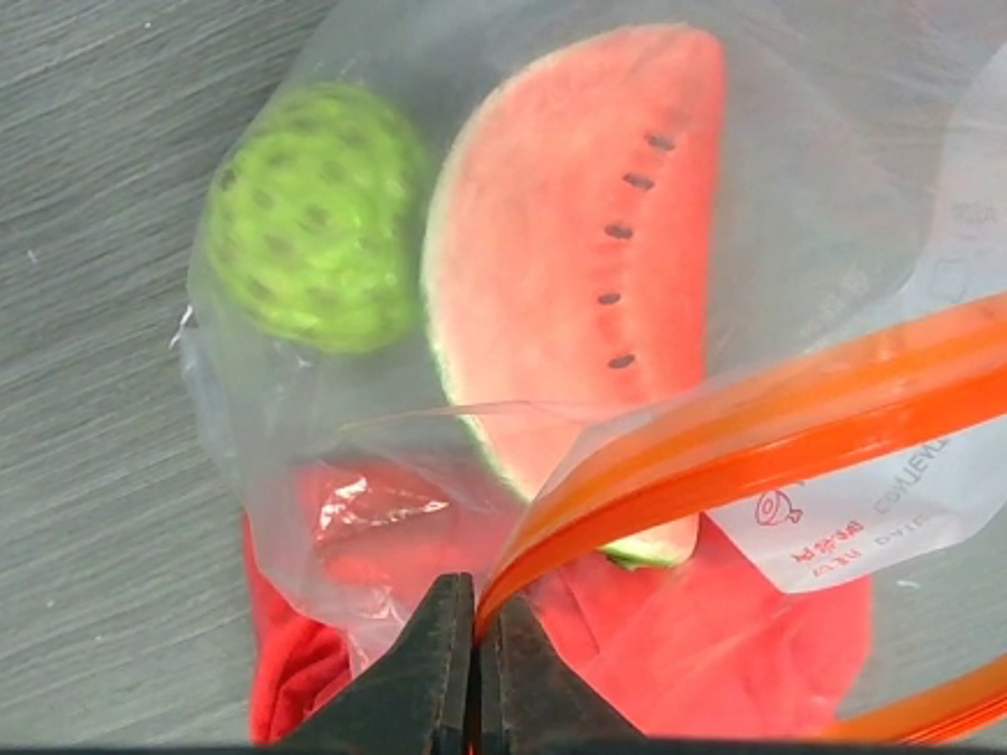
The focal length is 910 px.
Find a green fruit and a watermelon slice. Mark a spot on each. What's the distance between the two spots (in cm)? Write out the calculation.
Green fruit: pixel (315, 204), depth ≈ 25.1 cm
Watermelon slice: pixel (572, 200), depth ≈ 24.4 cm
Offset in the image plane ≈ 7.0 cm
Depth offset = 25.1 − 24.4 = 0.7 cm
Straight-line distance = √(offset in the image plane² + depth offset²) = √(7.0² + 0.7²) = 7.0 cm
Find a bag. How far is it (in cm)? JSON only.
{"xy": [744, 302], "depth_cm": 31.9}
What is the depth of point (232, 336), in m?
0.32
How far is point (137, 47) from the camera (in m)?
0.30
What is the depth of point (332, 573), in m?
0.31
